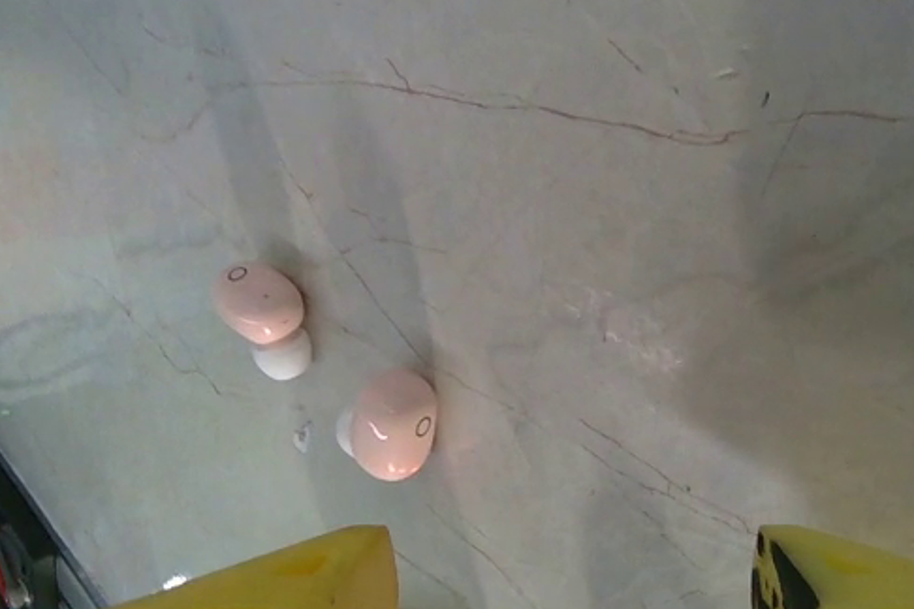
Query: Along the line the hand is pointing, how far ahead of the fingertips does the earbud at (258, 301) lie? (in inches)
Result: 2.7 in
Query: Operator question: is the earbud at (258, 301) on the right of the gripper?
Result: no
